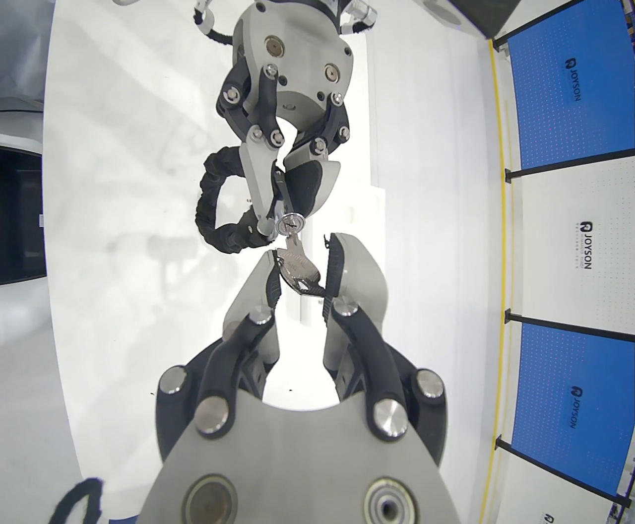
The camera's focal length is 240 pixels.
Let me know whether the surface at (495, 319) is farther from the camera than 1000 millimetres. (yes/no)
yes
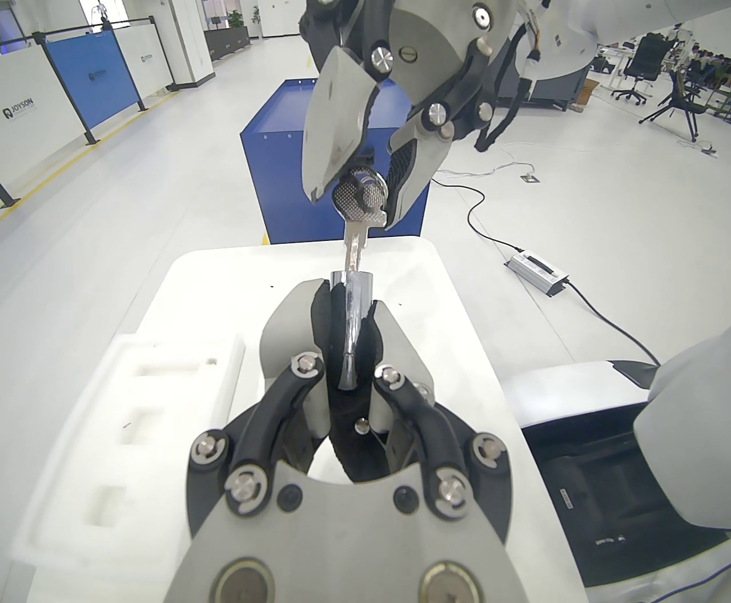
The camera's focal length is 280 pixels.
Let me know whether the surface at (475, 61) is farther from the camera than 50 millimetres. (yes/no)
yes
